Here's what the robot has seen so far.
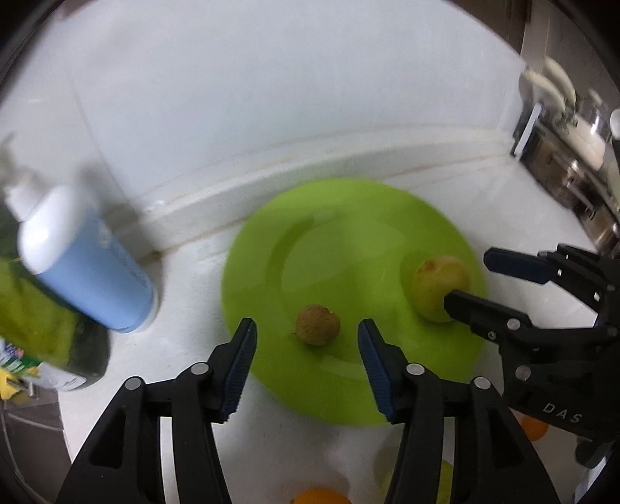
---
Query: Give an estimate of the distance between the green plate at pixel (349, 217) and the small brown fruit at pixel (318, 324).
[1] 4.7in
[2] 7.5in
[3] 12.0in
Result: [1]
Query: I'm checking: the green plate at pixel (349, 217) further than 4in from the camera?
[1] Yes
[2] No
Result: [1]
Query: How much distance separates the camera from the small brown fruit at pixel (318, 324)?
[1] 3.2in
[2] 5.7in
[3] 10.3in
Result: [2]
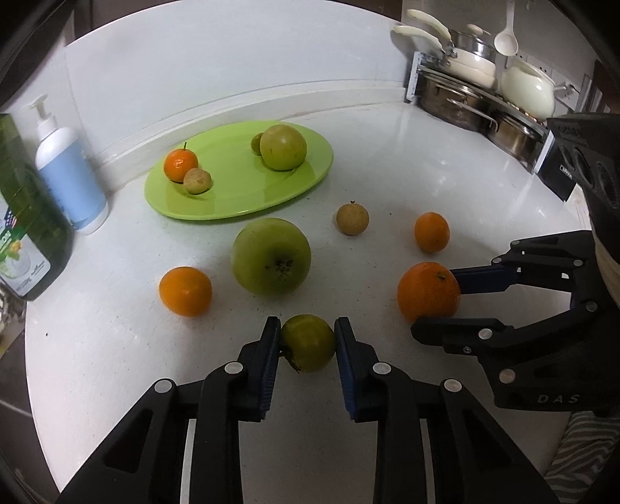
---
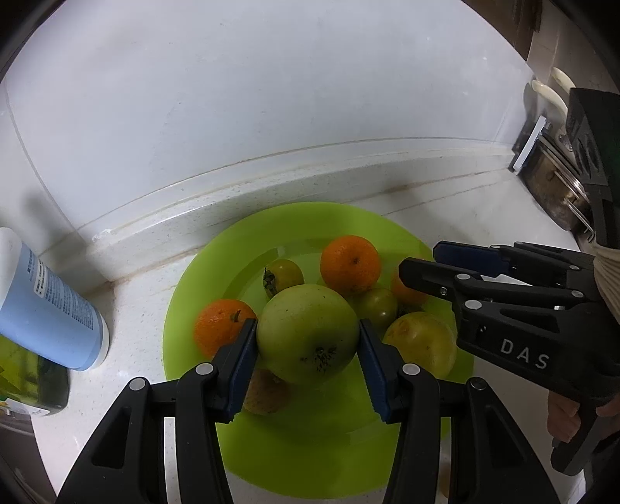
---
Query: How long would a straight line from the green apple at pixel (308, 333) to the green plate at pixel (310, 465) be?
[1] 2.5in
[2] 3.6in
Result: [2]
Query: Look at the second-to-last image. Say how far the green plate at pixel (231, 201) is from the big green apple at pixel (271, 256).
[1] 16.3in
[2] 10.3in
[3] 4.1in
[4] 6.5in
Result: [3]
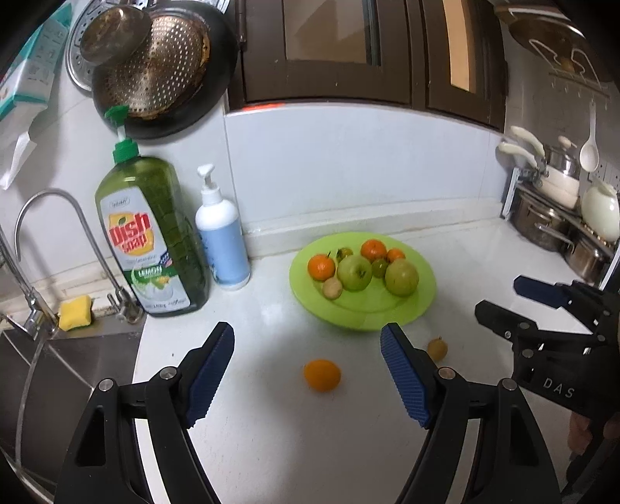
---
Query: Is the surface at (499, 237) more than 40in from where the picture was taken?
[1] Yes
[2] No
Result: [2]
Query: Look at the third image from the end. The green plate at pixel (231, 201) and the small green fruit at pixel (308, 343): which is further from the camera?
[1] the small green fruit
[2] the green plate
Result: [2]
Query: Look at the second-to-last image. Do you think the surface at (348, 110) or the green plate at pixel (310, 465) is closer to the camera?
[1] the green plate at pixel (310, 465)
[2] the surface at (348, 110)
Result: [1]
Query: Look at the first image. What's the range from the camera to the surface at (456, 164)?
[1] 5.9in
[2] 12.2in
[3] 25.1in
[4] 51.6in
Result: [2]
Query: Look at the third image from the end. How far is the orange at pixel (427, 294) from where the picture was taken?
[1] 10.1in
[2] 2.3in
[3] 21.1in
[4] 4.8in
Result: [4]
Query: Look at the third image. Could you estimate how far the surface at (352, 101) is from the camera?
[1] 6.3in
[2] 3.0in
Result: [1]
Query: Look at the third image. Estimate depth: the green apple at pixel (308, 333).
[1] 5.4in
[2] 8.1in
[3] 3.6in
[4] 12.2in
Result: [3]
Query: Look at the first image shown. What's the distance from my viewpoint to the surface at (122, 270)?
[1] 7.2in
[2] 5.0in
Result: [2]
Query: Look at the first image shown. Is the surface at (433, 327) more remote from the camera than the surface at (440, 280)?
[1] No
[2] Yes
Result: [2]
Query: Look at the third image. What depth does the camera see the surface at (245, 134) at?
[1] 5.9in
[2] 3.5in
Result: [1]
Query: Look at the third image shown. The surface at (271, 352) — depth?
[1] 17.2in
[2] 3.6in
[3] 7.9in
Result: [2]
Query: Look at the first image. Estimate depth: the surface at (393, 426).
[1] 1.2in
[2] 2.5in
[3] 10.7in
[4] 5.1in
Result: [4]
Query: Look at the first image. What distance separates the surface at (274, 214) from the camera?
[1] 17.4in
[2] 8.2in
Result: [2]
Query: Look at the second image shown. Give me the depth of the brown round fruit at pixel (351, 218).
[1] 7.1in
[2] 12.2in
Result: [1]
